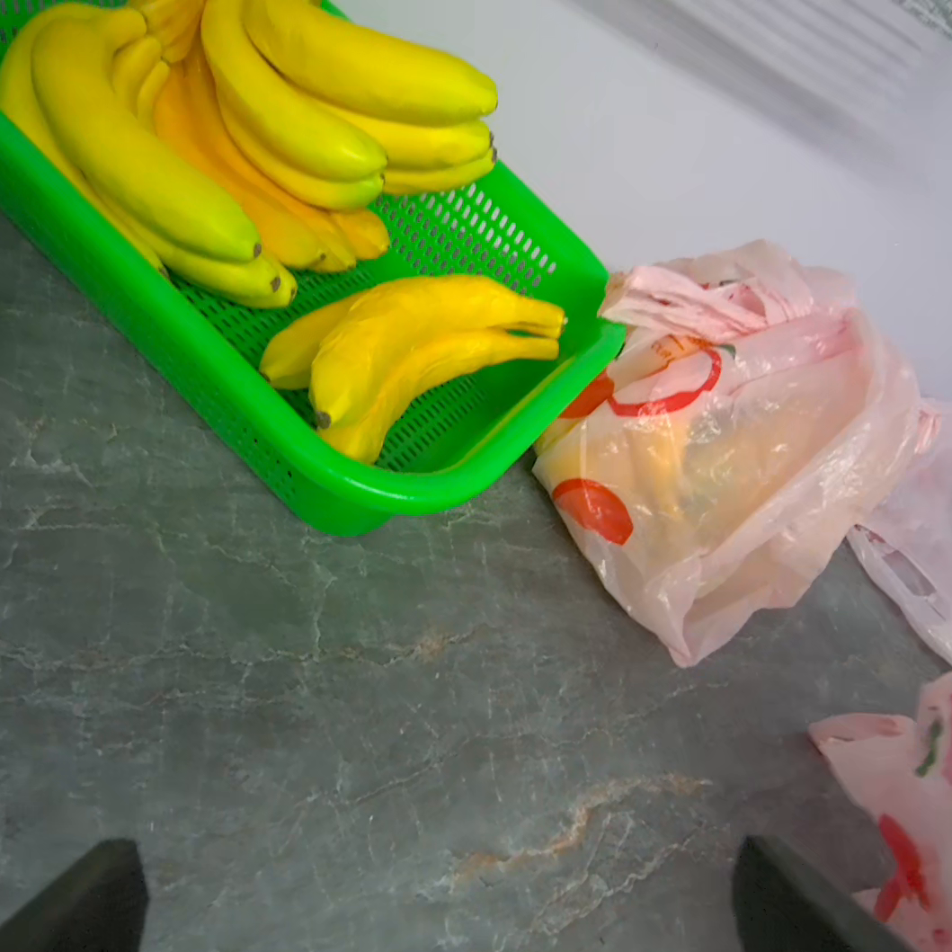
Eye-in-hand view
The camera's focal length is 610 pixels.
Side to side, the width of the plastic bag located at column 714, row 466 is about 8 inches.
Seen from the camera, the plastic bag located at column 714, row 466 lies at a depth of 14 inches.
